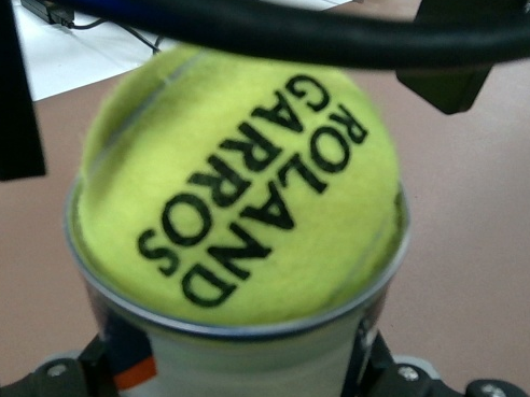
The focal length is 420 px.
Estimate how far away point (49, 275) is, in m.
0.311
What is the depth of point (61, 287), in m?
0.305
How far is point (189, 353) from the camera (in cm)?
7.7
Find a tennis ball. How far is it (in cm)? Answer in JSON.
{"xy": [238, 188], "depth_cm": 7.0}
